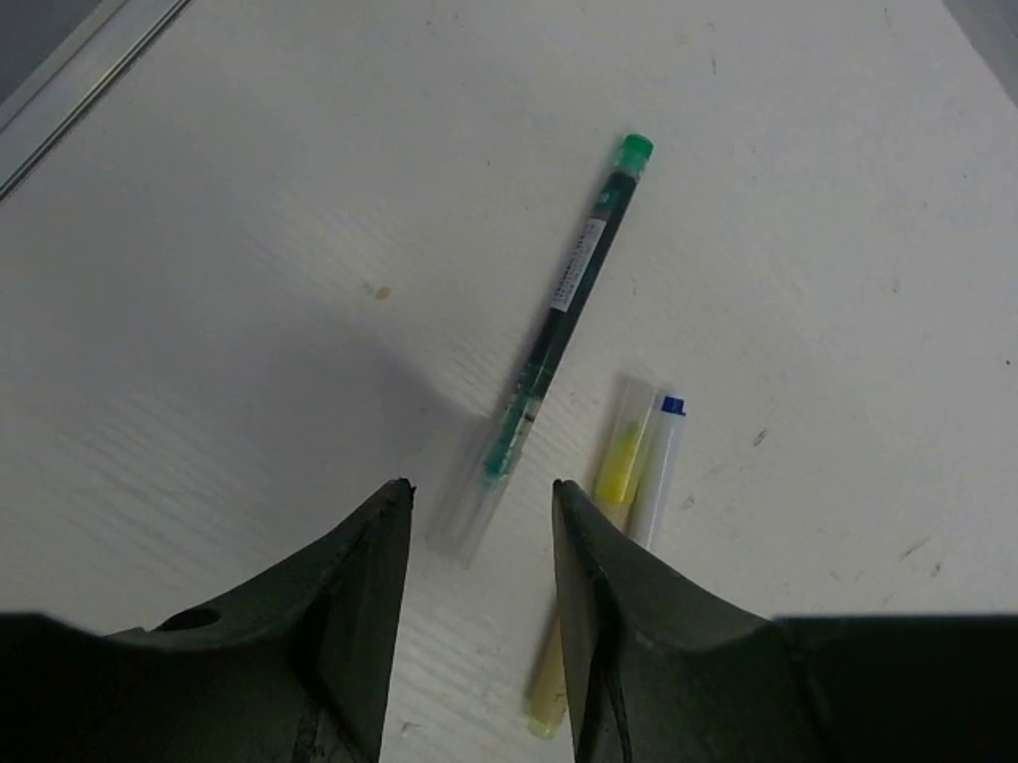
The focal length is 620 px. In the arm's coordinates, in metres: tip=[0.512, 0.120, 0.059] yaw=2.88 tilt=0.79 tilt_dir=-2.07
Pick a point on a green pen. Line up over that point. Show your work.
Green pen: at (457, 533)
Where the gripper would land: (458, 455)
Gap right in the picture ≈ -0.001 m
Gap up in the picture ≈ -0.024 m
Picture right, in the arm's axes = (cos(yaw), sin(yaw)) = (cos(2.88), sin(2.88)) = (-0.966, 0.259)
Picture up, in the arm's axes = (-sin(yaw), cos(yaw)) = (-0.259, -0.966)
Move = gap right × picture right + gap up × picture up = -0.001 × (-0.966, 0.259) + (-0.024) × (-0.259, -0.966) = (0.007, 0.023) m
New position = tip + move = (0.512, 0.120) + (0.007, 0.023) = (0.519, 0.143) m
Length of the move = √(0.007² + 0.023²) = 0.024 m
Lined up before the move (within 0.02 m)? 0.024 ≥ 0.02, so no
